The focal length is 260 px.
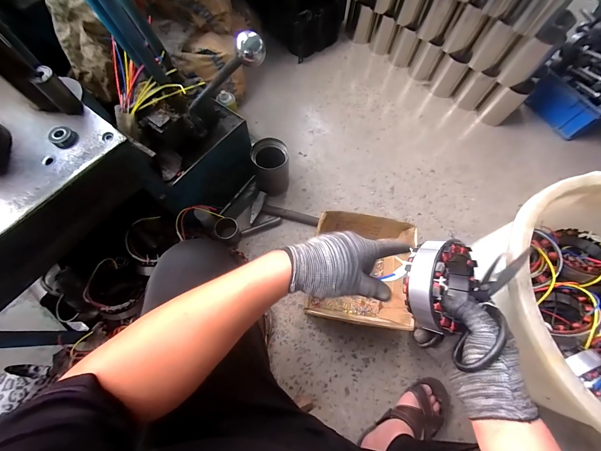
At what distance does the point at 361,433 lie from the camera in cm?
68.3

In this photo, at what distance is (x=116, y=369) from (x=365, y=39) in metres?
1.524

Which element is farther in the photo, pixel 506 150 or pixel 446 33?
pixel 506 150

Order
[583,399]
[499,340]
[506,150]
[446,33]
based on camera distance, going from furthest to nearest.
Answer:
[506,150], [446,33], [583,399], [499,340]

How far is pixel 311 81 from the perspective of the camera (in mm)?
1200

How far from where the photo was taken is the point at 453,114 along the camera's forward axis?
1.166 metres

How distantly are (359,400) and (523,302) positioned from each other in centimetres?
54.0

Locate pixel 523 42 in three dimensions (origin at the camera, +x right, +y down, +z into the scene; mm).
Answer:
(756, -620, 878)

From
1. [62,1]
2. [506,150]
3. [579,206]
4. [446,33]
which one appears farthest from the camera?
[506,150]

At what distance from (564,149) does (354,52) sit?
101.5 cm

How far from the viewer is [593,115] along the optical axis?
0.983 metres

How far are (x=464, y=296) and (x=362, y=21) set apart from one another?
1348 millimetres

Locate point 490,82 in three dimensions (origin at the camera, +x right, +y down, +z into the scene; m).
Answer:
(0.747, -0.563, 1.016)

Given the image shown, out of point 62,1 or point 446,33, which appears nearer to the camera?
point 62,1

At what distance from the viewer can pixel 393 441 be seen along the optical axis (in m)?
0.585

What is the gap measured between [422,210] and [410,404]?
0.607m

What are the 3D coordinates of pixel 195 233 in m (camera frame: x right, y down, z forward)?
(-0.322, 0.025, 0.793)

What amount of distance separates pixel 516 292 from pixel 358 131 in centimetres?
86.1

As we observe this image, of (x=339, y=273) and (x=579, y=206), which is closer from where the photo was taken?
(x=339, y=273)

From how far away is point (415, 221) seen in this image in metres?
0.925

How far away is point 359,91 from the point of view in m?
1.162

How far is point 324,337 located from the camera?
766 mm

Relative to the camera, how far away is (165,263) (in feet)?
1.260
